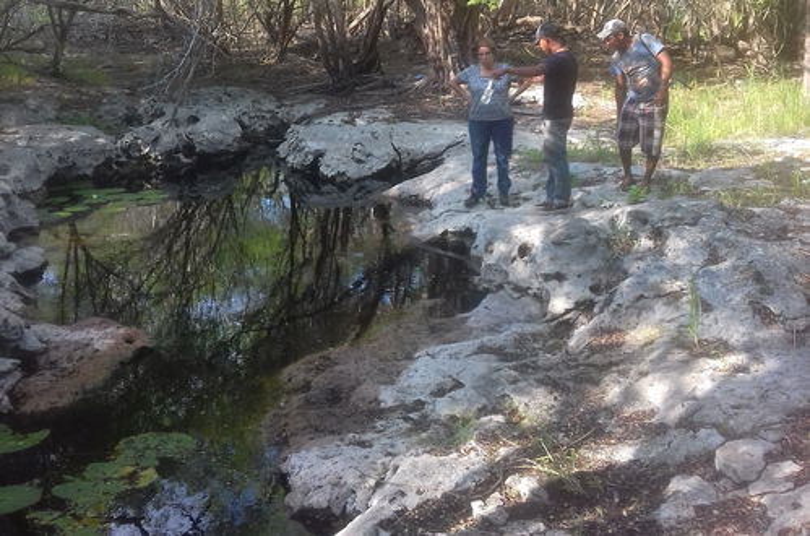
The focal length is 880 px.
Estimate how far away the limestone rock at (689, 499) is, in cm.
380.9
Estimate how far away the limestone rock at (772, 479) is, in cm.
377.1
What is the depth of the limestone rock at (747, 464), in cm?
393.0
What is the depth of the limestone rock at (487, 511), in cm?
408.2
